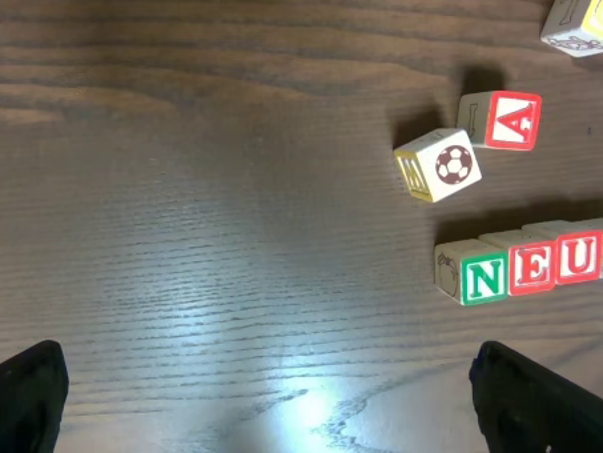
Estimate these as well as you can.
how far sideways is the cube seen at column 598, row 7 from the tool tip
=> 17.7 centimetres to the right
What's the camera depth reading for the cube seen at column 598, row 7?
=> around 22.6 centimetres
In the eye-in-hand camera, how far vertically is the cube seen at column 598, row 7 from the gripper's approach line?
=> 7.1 centimetres up
